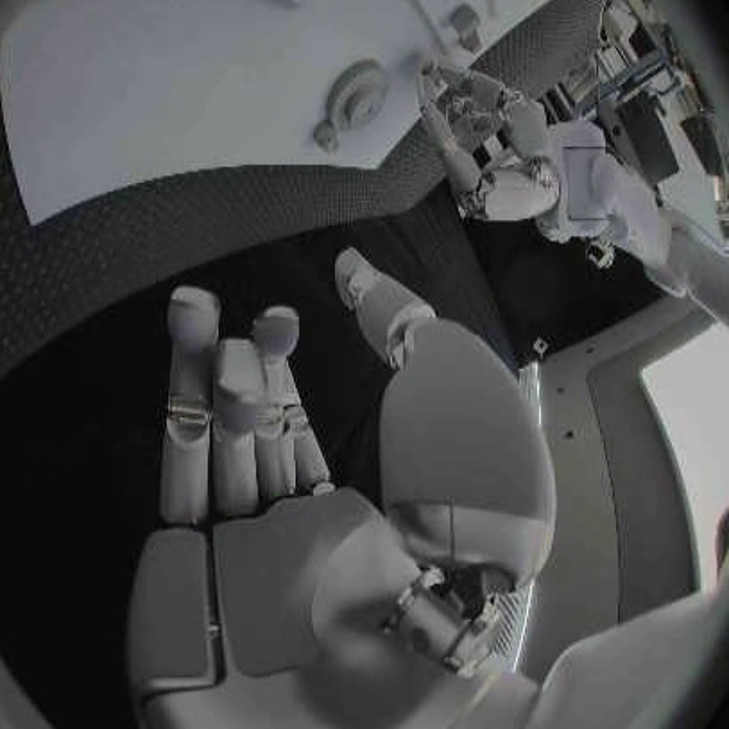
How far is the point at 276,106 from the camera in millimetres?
126

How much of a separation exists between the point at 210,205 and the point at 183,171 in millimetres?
57

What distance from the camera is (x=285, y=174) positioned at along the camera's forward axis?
0.210 m

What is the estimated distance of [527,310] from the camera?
2045mm

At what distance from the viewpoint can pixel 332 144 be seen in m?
0.182

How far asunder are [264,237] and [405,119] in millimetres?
230

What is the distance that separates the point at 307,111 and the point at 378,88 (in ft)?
0.212

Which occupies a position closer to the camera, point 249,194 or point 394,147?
point 249,194

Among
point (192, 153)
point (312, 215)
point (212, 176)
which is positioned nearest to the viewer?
point (192, 153)

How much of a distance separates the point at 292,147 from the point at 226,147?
2.77 inches

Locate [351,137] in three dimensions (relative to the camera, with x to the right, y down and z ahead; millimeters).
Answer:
(-9, -202, 219)

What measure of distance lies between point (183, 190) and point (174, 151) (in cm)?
4.2

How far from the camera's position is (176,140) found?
0.299 feet

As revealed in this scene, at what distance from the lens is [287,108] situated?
0.134m

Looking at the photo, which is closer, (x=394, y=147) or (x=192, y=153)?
(x=192, y=153)

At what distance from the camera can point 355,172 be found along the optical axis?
0.302 meters

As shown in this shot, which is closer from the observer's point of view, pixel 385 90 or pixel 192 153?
pixel 192 153

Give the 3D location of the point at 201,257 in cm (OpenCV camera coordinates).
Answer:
(-18.5, -9.9, 22.2)

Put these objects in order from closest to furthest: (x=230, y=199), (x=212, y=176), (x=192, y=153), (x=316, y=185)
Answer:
1. (x=192, y=153)
2. (x=212, y=176)
3. (x=230, y=199)
4. (x=316, y=185)

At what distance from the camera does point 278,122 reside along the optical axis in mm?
141

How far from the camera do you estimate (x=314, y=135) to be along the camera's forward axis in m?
0.180

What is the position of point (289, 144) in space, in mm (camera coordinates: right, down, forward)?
(-64, -159, 172)

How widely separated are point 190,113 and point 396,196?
51.6 centimetres
